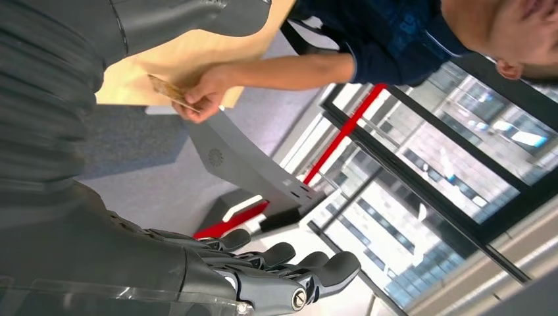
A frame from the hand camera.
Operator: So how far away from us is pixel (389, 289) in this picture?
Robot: 3.34 m
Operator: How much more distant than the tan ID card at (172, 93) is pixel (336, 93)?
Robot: 2.60 m
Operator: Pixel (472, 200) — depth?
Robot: 2.64 m
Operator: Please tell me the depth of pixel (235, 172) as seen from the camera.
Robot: 1.30 m
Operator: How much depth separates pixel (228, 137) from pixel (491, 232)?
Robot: 1.06 m
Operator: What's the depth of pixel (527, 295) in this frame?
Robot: 2.30 m
